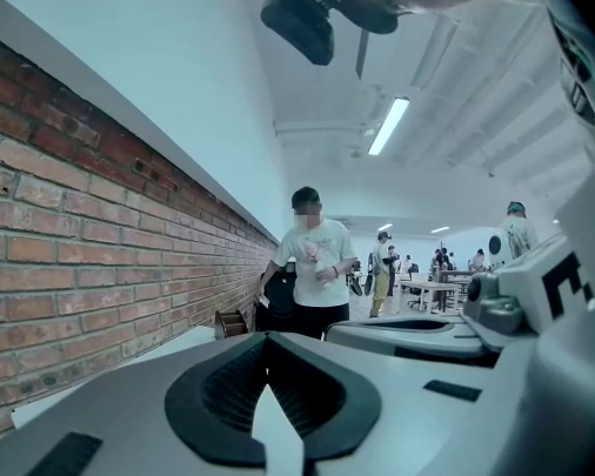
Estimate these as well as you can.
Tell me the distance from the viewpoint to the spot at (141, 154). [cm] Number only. 39.3
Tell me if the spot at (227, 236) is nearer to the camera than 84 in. yes
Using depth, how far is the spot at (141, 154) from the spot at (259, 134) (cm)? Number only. 112.6
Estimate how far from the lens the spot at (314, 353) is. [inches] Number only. 3.1
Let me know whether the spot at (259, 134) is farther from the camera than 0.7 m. yes
